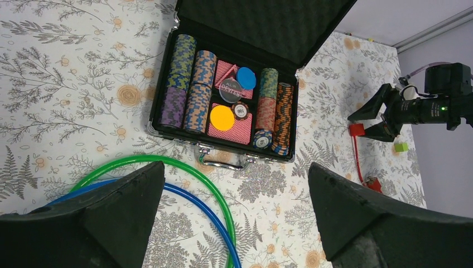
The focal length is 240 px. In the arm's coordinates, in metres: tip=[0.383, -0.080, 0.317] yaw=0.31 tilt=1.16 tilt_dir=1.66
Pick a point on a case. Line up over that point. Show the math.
Case: at (261, 33)
Spot straight below the gripper: (158, 184)
Error right in the image ≈ 0.166 m
Error up in the image ≈ 0.300 m
Image right, in the arm's axes = (cos(yaw), sin(yaw)) = (cos(0.31), sin(0.31)) = (0.952, 0.305)
Image up, in the arm's axes = (-sin(yaw), cos(yaw)) = (-0.305, 0.952)
Move = error right × image right + error up × image up = 0.166 × (0.952, 0.305) + 0.300 × (-0.305, 0.952) = (0.067, 0.336) m
Goal = tip + move = (0.383, -0.080) + (0.067, 0.336) = (0.450, 0.256) m
Length of the move = √(0.067² + 0.336²) = 0.343 m
Lined up already (within 0.02 m)? 0.343 ≥ 0.02, so no
